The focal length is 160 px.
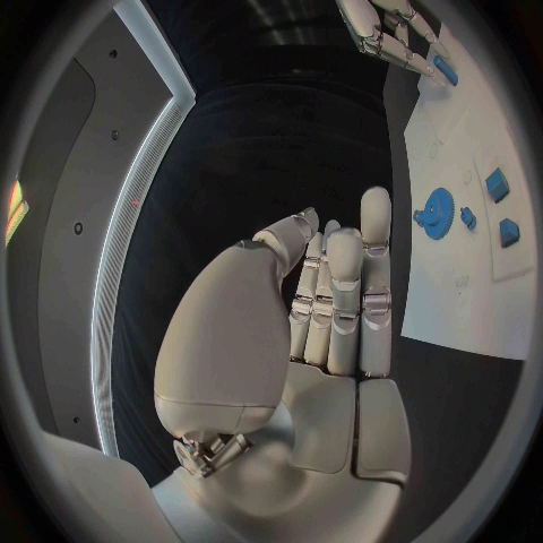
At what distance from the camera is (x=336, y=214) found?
64.7 cm

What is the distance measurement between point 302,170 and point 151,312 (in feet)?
3.88

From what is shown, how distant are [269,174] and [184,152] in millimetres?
929

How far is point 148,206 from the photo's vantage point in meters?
1.07

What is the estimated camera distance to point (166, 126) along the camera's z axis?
121.5 cm

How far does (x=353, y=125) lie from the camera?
0.70 metres

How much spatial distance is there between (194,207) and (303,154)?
2.339 feet

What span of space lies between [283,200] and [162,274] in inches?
33.07

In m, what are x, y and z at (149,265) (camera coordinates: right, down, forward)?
(-0.908, -0.045, 0.908)

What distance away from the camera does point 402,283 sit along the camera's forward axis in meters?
0.25

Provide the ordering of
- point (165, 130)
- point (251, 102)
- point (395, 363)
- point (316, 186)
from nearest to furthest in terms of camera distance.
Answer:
point (395, 363)
point (316, 186)
point (251, 102)
point (165, 130)

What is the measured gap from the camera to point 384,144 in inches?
25.07

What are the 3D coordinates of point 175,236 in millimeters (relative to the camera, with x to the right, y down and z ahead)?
(-638, -188, 871)

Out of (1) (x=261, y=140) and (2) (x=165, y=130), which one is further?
(2) (x=165, y=130)

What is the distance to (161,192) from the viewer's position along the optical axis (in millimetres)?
1040

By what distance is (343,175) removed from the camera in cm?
67.0

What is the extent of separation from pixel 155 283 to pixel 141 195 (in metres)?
0.88

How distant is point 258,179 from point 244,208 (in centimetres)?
15.9

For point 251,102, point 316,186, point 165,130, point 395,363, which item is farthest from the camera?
point 165,130

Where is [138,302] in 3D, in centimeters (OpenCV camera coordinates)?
(-103.1, 18.1, 89.2)

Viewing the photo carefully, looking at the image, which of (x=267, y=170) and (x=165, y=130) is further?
(x=165, y=130)

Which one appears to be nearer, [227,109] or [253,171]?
[253,171]

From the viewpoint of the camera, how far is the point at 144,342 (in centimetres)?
81.6
